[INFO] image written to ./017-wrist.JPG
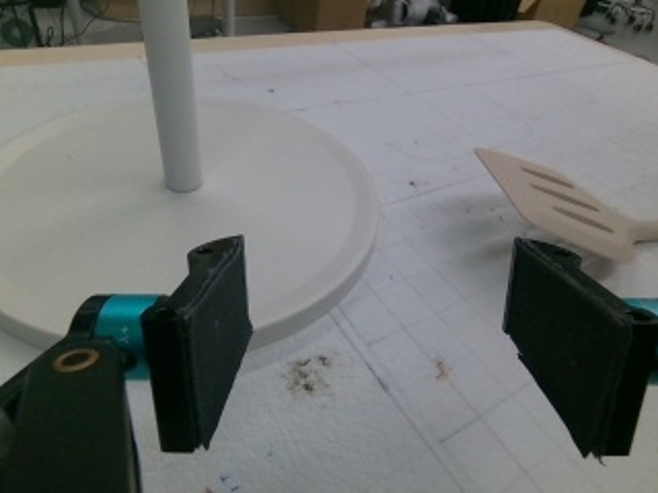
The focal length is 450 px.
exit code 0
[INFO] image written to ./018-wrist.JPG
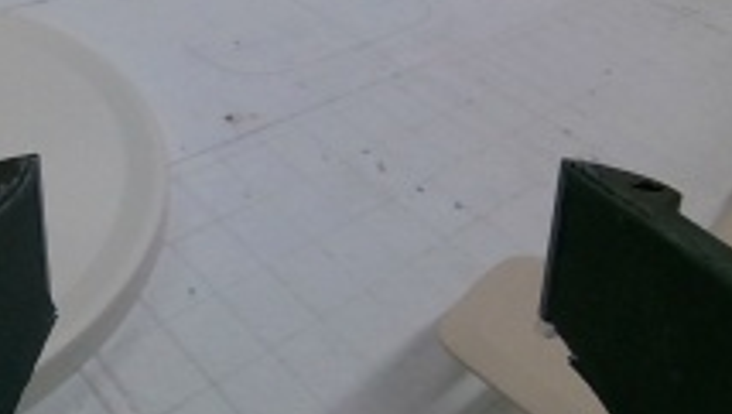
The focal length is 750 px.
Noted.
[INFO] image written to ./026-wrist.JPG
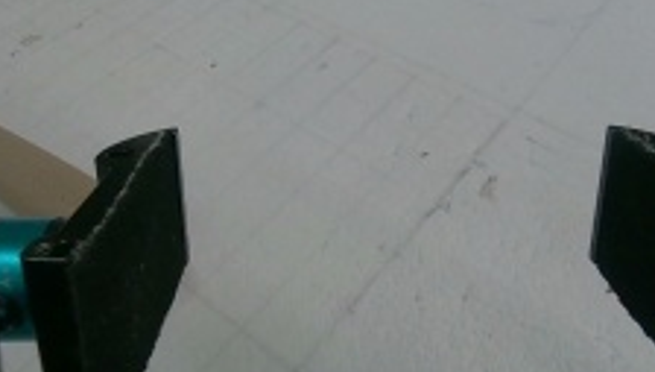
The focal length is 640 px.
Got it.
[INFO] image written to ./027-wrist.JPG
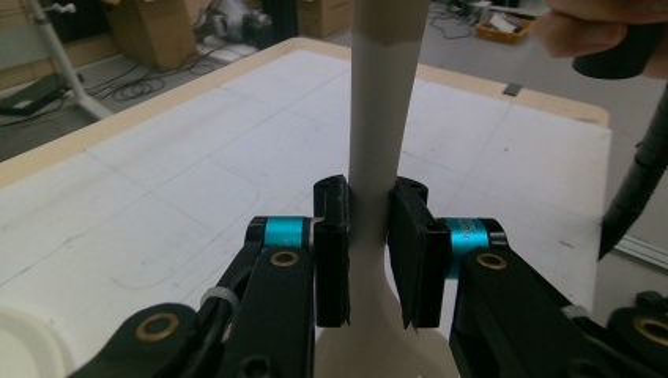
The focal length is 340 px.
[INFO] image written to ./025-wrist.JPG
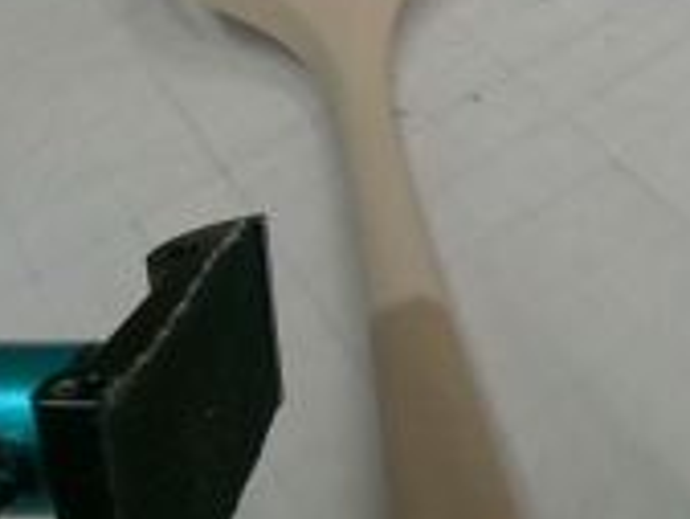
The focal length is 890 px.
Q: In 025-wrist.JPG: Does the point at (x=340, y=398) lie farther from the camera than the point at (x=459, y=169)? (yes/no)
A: no
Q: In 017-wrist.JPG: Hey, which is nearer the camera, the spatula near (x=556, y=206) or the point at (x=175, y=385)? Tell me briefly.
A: That's the point at (x=175, y=385).
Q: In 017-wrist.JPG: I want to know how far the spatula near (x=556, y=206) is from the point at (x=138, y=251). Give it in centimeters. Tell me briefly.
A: Close to 20.6 cm.
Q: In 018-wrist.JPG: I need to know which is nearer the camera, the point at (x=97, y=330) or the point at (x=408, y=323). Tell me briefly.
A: The point at (x=97, y=330) is closest.
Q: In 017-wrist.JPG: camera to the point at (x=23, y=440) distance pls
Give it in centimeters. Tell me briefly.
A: Looks like 5.1 cm.
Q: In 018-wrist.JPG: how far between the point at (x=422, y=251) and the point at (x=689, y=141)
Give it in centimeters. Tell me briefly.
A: It comes to 15.6 cm.
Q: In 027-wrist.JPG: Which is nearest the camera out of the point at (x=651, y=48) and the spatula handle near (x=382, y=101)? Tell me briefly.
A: The closer one is the spatula handle near (x=382, y=101).
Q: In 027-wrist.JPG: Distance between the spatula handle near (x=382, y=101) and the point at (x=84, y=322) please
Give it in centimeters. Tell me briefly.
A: Just about 26.9 cm.
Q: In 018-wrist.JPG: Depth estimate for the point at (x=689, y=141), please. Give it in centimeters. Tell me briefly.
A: Its depth is about 34.3 cm.
